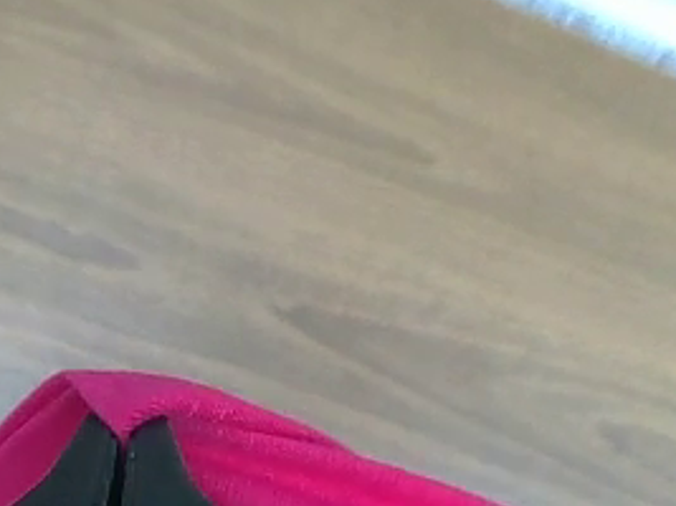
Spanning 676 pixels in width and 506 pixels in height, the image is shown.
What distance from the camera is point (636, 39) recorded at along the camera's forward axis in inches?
15.79

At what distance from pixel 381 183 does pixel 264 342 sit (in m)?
0.072

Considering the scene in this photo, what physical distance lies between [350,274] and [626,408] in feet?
0.358

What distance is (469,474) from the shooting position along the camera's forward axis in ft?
1.143

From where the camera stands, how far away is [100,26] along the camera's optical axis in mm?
347

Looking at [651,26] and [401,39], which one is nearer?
[401,39]

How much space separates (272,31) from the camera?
1.192 ft

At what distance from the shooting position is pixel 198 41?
1.165 feet

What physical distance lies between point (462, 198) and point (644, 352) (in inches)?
3.36

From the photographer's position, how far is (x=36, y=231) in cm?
32.6

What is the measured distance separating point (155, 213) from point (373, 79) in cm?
9.5

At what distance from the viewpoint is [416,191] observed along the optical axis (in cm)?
36.5

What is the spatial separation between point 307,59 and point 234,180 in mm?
54

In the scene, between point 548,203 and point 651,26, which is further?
point 651,26

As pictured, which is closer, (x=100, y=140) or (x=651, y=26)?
(x=100, y=140)

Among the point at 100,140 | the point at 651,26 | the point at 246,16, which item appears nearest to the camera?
the point at 100,140

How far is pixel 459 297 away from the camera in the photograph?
0.361 meters

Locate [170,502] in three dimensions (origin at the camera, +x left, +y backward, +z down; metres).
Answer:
(0.017, -0.099, 0.025)

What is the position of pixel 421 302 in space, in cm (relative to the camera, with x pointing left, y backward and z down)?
(-2.8, -35.7, 1.8)

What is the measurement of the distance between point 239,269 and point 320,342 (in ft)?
0.123

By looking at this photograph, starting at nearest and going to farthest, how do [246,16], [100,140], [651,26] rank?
[100,140] < [246,16] < [651,26]

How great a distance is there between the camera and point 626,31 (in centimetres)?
40.1

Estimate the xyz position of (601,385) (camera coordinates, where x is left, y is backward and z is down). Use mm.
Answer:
(-91, -368, 47)
